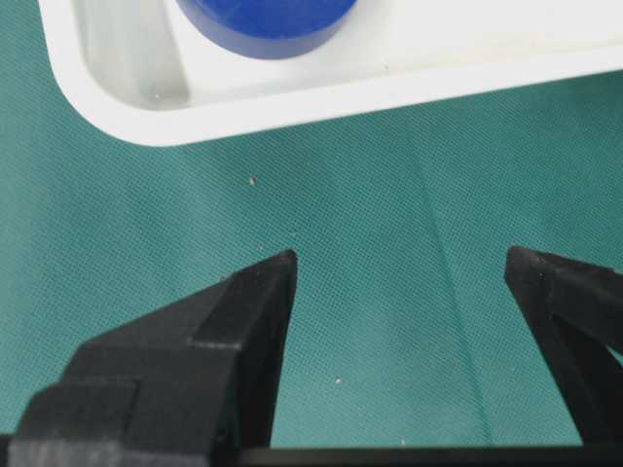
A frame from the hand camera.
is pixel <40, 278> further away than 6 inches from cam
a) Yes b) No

a

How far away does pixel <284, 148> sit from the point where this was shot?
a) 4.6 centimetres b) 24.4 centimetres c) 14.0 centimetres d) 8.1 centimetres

b

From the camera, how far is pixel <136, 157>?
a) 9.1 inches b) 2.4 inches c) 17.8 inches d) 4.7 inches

a

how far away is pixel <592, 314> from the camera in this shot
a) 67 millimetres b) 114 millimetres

b

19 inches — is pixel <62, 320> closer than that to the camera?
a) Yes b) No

a

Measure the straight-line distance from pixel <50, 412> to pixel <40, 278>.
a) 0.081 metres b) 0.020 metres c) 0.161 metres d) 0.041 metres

c

